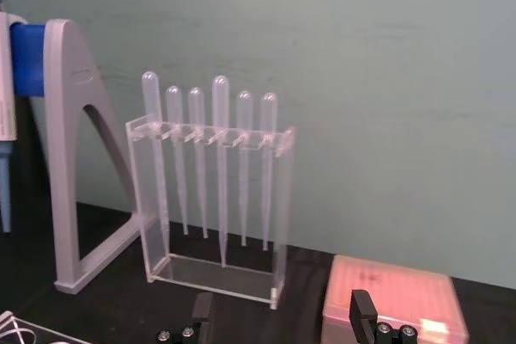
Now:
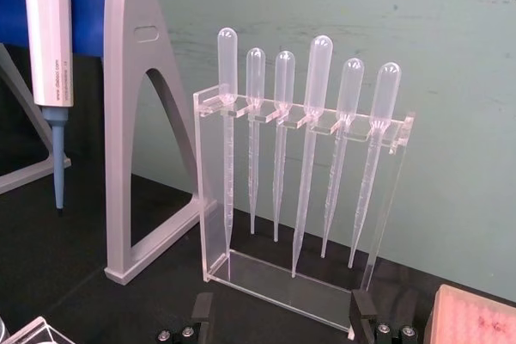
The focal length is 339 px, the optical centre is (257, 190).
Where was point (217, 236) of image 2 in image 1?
[156, 243]
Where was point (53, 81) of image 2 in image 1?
out of view
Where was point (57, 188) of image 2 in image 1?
[4, 213]
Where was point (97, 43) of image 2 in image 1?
[37, 85]
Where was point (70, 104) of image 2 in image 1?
[14, 138]
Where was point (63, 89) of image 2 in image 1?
[7, 126]
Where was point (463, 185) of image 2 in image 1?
[366, 184]
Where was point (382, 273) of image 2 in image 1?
[298, 257]
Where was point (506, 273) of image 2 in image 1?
[409, 254]
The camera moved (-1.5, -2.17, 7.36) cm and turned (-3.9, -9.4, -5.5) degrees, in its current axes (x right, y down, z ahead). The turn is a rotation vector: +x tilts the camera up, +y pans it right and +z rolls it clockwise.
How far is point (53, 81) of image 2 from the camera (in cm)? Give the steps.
In image 1: out of view, so can't triangulate
Depth ≈ 28.0 cm
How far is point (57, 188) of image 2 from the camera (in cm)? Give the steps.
In image 1: (4, 213)
Lens distortion: small
Corrected for the turn = (4, 213) rotated by (3.9, 9.4, 5.5) degrees = (82, 169)
Parallax in x = 82 - 57 = 25 px
Pixels from centre = 82 - 257 = -175 px
Depth = (focal length · move right - pixels from centre · move ahead) / parallax = (339 · (-1.5) - (-175) · 7.36) / 25 = (-508.5 - (-1288)) / 25 = 779.5 / 25 = 31.2 cm
